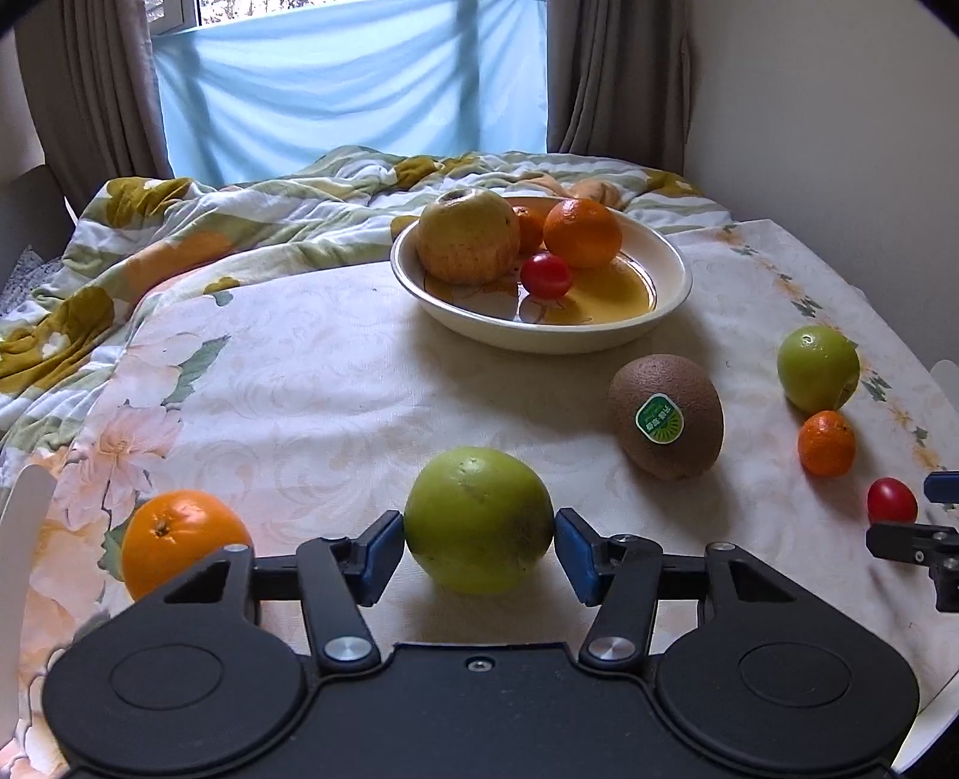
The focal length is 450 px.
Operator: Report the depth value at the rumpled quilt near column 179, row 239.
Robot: approx. 66.2 centimetres
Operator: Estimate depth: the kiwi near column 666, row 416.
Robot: approx. 17.1 centimetres
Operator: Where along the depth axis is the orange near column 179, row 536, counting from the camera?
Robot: approx. 12.5 centimetres
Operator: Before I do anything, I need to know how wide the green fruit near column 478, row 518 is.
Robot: approx. 4.5 centimetres
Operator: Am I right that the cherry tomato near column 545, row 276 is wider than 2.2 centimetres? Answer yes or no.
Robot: yes
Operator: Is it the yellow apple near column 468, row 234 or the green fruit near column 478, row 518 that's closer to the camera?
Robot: the green fruit
